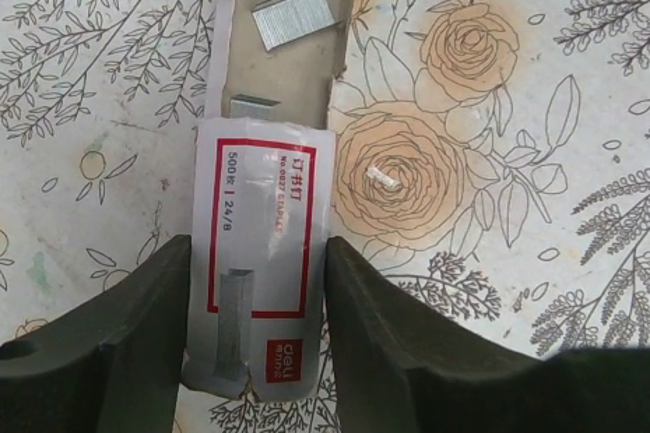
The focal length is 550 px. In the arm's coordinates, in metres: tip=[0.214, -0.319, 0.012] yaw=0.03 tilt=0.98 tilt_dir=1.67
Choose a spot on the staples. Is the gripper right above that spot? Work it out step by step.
Staples: at (256, 243)
Where the gripper would land: (256, 248)
Offset right in the image: about 0.002 m
Offset up in the image: about 0.002 m
Image right, in the arm's axes = (cos(yaw), sin(yaw)) = (cos(0.03), sin(0.03)) = (1.000, 0.030)
Image up, in the arm's axes = (-sin(yaw), cos(yaw)) = (-0.030, 1.000)
Move = offset right * image right + offset up * image up = 0.002 * (1.000, 0.030) + 0.002 * (-0.030, 1.000) = (0.002, 0.002) m
Target = tip + move = (0.214, -0.319) + (0.002, 0.002) = (0.216, -0.317) m
Length of the move = sqrt(0.002^2 + 0.002^2) = 0.003 m
Lined up (within 0.02 m)? 0.003 < 0.02, so yes
